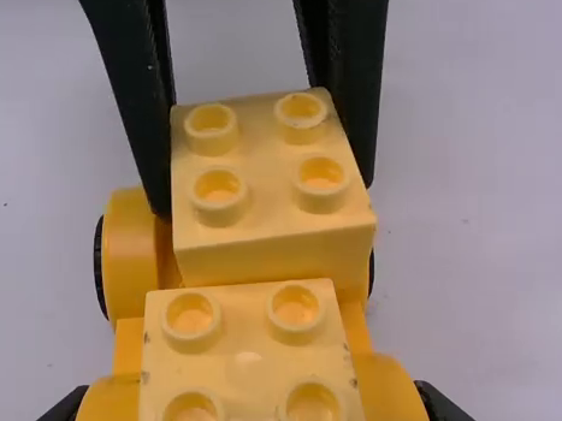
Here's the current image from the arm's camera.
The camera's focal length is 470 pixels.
Estimate the camera's range to the spot at pixel (544, 42). Tell me briefly.
8.6 inches or so.

Estimate the camera's range to the spot at pixel (117, 353). Tell me briefly.
3.5 inches or so.

Estimate the camera's range to the spot at pixel (455, 415). Tell me briefly.
2.9 inches or so.

